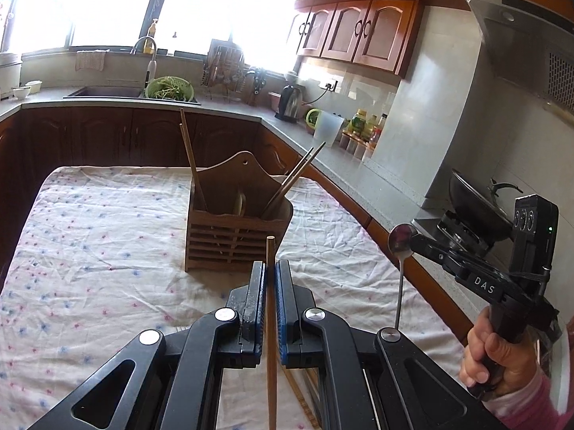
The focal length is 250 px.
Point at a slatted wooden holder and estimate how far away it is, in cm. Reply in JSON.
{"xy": [223, 241], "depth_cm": 35.1}
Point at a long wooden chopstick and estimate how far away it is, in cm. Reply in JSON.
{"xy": [201, 196], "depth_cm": 33.7}
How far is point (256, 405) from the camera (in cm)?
21.5
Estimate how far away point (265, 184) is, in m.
0.384
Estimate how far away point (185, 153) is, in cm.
129.9
